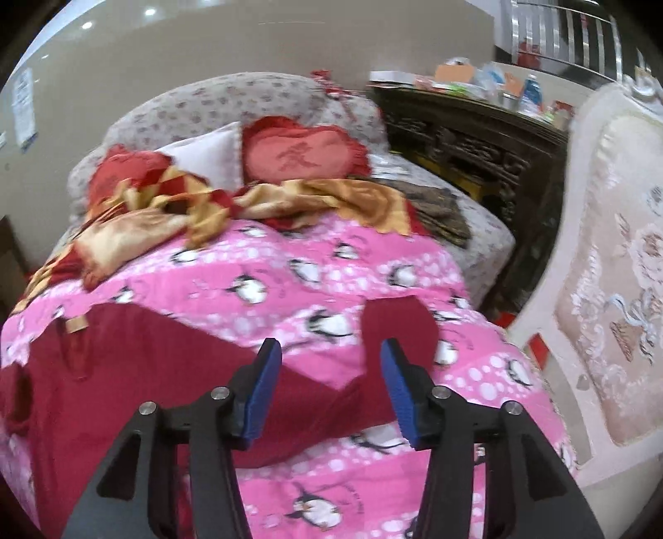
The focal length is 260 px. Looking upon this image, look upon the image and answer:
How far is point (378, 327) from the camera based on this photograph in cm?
28.0

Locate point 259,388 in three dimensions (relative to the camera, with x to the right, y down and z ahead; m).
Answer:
(-0.026, 0.039, 0.083)

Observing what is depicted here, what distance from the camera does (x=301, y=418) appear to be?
20.4 centimetres

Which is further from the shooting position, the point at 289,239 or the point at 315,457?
the point at 289,239

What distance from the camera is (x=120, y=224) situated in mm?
320

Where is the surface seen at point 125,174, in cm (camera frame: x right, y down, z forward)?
(-60.9, -30.7, 52.0)

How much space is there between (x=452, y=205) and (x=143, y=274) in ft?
2.15

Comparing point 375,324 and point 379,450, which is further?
point 375,324

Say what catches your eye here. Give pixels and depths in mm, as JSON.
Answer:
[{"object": "dark red garment", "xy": [137, 365], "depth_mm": 208}, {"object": "pink penguin quilt", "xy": [331, 265], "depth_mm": 423}]

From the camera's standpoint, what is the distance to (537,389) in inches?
8.66

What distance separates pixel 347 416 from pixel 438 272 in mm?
322

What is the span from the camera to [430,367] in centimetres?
23.7

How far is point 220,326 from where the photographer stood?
0.28m

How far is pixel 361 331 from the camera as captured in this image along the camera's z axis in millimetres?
287

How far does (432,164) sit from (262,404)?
1.08 m

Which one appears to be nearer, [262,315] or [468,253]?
[262,315]

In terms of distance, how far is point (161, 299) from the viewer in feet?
0.91

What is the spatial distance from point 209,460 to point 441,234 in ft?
1.78
